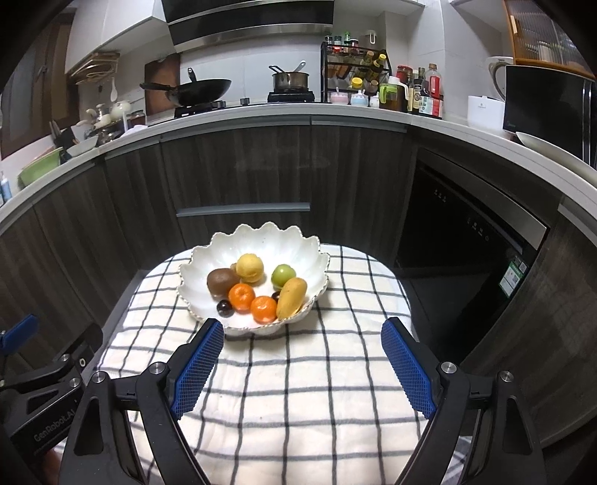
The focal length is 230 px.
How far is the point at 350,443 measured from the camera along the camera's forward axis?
21.8cm

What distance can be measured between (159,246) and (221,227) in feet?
1.251

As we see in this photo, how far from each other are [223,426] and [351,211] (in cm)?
85.5

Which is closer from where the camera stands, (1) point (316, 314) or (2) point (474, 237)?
(1) point (316, 314)

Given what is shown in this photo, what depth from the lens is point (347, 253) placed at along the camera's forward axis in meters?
0.546

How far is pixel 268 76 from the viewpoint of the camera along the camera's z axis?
1.002m

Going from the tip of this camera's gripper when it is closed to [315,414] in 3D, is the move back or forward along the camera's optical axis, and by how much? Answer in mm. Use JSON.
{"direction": "forward", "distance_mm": 127}

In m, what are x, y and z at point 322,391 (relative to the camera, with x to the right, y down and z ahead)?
(0.030, 0.191, 0.285)

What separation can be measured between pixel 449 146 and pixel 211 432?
83.4 cm

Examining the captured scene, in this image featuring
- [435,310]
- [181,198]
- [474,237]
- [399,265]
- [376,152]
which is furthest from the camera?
[399,265]

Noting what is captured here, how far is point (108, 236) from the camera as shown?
32.54 inches

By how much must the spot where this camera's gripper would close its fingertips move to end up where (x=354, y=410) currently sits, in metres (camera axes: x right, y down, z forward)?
(0.071, 0.173, 0.129)

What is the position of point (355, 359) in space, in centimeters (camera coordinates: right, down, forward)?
(8.3, 16.0, 32.5)

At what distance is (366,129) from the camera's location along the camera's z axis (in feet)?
2.341

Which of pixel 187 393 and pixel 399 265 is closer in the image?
pixel 187 393

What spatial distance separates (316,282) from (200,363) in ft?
1.124

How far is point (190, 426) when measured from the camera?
0.225 m

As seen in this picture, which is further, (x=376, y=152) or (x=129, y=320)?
(x=376, y=152)

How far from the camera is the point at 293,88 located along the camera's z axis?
0.813m

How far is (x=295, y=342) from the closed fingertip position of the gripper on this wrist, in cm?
25.0

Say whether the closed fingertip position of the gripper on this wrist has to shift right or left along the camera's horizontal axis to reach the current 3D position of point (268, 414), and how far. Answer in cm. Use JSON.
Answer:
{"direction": "left", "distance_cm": 4.6}

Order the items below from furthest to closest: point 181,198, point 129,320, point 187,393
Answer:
point 181,198 → point 129,320 → point 187,393

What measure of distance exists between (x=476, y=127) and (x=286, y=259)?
88.2cm

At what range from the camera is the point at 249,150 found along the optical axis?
2.505ft

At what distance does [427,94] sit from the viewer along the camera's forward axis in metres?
0.634

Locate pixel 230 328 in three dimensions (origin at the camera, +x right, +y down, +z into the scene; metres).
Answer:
(-0.100, 0.100, 0.300)

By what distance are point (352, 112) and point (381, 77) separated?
551mm
